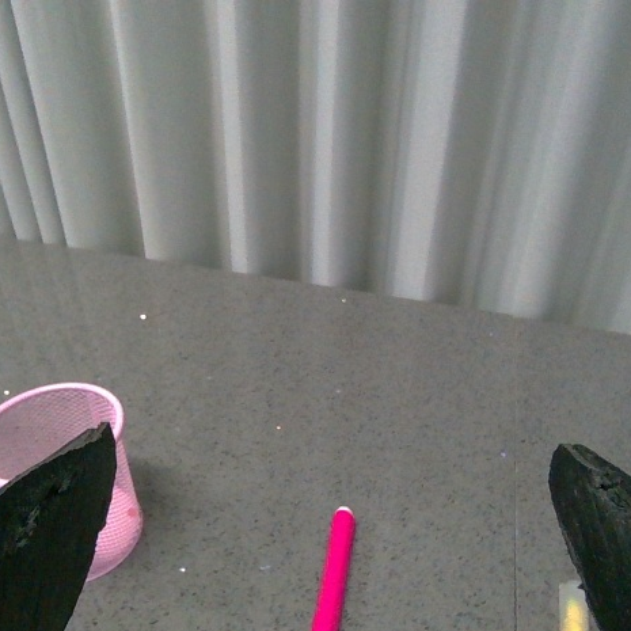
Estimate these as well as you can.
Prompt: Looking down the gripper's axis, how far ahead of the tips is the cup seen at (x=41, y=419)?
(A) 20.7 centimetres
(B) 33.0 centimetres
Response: A

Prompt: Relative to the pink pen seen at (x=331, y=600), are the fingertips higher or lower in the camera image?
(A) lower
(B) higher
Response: B

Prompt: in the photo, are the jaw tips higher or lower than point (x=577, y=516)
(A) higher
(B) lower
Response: A

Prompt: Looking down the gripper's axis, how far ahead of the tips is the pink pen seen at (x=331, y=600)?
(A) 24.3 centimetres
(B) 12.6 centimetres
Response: B

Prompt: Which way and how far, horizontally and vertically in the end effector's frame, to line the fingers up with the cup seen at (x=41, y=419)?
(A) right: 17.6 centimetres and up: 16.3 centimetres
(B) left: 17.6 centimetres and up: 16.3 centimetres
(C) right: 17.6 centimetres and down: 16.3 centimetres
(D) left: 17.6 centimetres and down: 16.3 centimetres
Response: D

